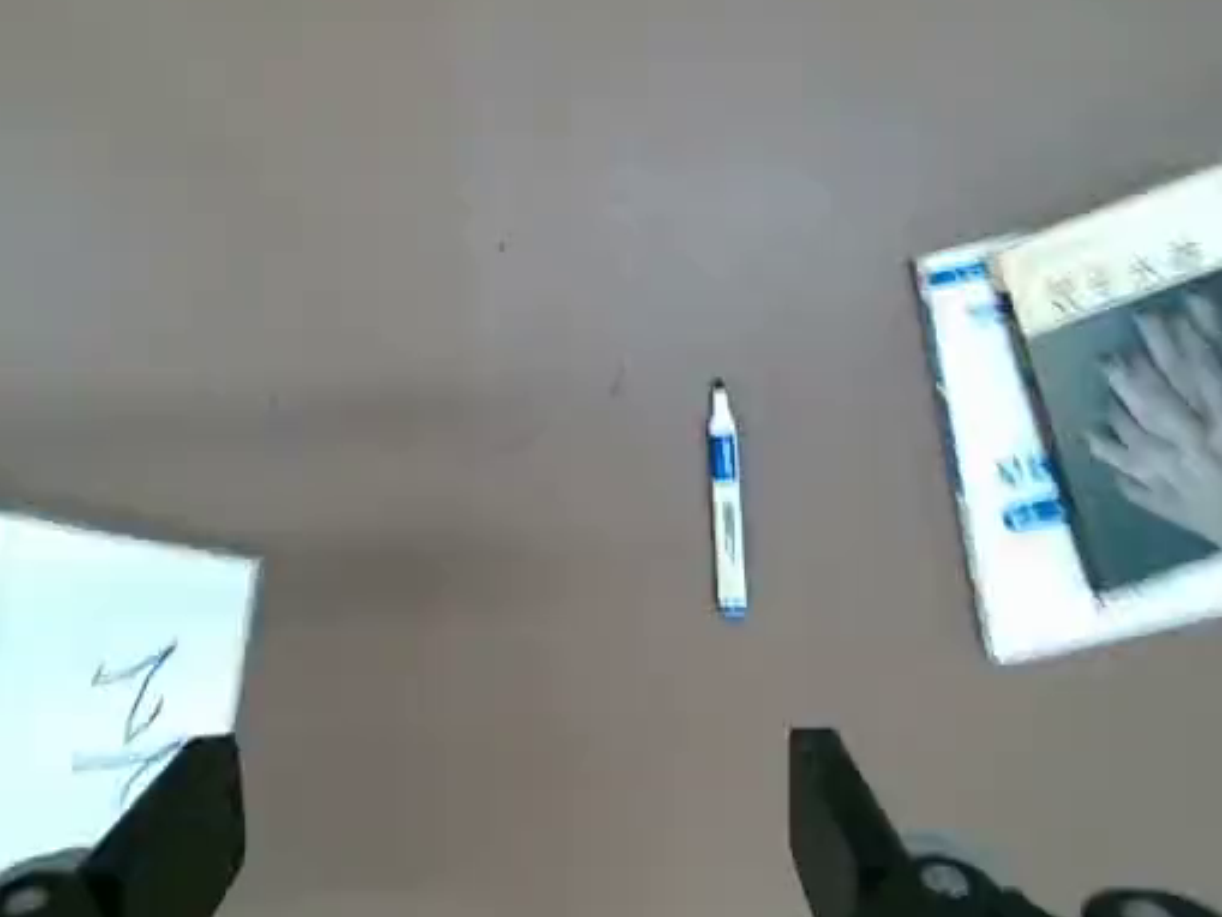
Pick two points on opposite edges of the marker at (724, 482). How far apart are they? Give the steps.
Physical size ~ 13.7 cm
Opposite edges: (718, 380), (733, 617)
Size in pixels = sqrt((733 - 718)**2 + (617 - 380)**2) = 237 px
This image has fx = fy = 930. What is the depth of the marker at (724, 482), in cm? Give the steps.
Distance = focal length * physical size / size in pixels = 930 * 13.7 / 237 = 53.8 cm
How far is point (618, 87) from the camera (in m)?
0.509
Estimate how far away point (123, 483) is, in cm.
52.5
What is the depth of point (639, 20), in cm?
50.5
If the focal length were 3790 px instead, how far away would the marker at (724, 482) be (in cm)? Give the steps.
Distance = focal length * physical size / size in pixels = 3790 * 13.7 / 237 = 219.1 cm
